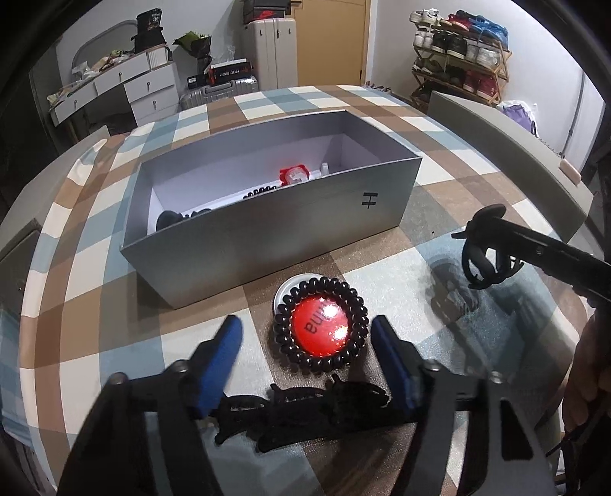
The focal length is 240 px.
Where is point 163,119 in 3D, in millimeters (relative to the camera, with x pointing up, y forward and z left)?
(317, 385, 320)

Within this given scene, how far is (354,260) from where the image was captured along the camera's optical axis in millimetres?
160

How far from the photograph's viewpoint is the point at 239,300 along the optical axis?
0.467ft

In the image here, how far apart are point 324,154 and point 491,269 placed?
0.173m

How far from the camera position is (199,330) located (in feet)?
0.424

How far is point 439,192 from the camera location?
20.9 centimetres

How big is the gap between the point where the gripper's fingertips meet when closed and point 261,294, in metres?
0.034

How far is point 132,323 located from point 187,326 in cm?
4.8

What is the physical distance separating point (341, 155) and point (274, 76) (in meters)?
1.519

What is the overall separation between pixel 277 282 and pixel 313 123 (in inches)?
5.39

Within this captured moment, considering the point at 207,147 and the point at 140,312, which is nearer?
the point at 140,312

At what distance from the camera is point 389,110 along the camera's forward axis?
0.361 meters

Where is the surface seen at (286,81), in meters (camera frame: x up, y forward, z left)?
(1.226, 1.265, 0.138)

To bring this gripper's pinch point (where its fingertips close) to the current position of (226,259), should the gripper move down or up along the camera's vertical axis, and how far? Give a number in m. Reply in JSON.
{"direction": "up", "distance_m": 0.035}

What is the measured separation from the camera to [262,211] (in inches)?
4.34

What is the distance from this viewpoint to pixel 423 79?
121.4cm

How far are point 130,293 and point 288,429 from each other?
5.81 inches

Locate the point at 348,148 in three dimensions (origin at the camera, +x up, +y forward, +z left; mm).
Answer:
(105, 200, -39)

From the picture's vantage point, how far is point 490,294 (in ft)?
0.459

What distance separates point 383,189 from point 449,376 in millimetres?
111

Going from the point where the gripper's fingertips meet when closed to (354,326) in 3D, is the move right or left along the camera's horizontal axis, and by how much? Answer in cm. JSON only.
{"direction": "right", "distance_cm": 2.6}

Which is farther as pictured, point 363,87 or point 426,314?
point 363,87

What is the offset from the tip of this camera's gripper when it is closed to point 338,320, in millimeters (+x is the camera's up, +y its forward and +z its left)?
(2, -5, -18)

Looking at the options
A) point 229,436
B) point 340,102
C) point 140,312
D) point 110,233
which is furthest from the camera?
point 340,102

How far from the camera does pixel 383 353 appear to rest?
0.091m

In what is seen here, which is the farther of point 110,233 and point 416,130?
point 416,130

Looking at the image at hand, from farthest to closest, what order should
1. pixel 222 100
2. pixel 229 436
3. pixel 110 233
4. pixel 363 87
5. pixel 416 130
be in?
pixel 363 87
pixel 222 100
pixel 416 130
pixel 110 233
pixel 229 436
